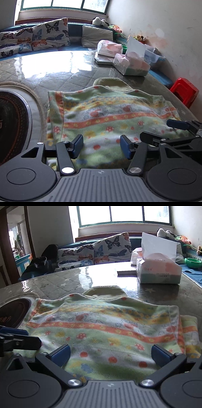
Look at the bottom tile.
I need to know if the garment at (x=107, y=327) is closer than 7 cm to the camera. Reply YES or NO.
NO.
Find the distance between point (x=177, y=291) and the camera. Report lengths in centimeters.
27.9 cm.
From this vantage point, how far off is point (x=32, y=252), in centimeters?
197.2 cm.
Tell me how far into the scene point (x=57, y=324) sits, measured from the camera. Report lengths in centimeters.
19.7 cm.
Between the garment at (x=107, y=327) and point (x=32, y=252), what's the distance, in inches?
97.6 in.
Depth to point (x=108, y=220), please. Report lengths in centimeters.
226.1 cm.
